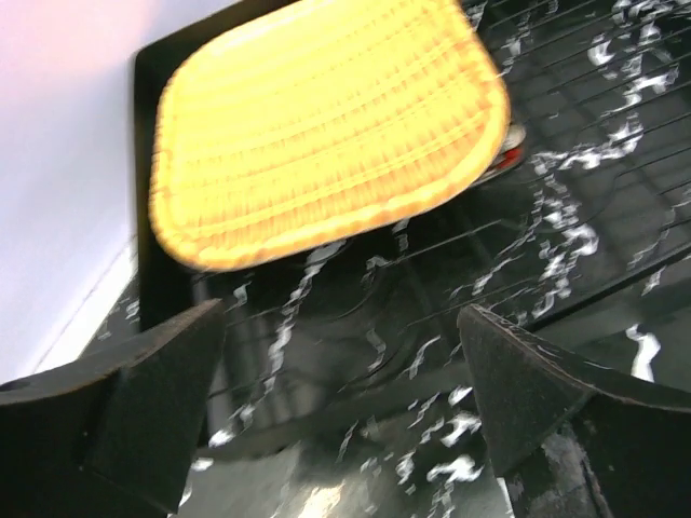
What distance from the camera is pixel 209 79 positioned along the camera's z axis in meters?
0.29

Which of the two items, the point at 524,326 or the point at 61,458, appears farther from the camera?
the point at 524,326

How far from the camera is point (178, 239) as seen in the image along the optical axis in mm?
221

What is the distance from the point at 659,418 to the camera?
5.8 centimetres

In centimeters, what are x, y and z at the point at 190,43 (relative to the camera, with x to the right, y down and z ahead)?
(-11.3, -15.9, 30.2)

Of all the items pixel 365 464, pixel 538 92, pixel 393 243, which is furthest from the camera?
pixel 538 92

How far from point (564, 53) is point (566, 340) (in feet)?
0.66

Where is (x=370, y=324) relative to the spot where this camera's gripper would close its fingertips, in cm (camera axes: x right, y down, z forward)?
(1.5, 1.5, 8.7)

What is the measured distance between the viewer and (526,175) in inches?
10.05

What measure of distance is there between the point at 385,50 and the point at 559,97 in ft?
0.39

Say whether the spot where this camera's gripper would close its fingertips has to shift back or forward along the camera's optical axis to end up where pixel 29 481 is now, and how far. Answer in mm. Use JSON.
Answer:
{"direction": "back", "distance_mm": 89}

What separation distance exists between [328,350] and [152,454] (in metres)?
0.14

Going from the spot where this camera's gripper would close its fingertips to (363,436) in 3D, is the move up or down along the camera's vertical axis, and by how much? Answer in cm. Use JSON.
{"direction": "down", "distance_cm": 6.9}

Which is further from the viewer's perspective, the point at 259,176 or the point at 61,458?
the point at 259,176

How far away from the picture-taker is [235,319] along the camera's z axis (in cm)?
25.2

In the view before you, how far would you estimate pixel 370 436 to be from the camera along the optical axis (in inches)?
8.37

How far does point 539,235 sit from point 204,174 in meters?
0.20

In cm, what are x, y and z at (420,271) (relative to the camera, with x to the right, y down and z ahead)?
(4.2, 0.5, 24.3)

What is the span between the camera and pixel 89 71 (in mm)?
270

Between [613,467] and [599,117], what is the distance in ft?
0.85

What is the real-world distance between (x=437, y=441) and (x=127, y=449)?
0.16 metres

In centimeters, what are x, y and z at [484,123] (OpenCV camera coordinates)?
(6.5, -6.6, 19.7)

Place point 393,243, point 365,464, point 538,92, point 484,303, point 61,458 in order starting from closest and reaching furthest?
point 61,458, point 365,464, point 484,303, point 393,243, point 538,92

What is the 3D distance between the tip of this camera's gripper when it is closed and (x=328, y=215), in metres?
0.07

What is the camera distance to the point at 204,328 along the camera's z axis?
12.9cm

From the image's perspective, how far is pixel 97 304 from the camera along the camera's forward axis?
0.30m

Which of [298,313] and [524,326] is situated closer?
[524,326]
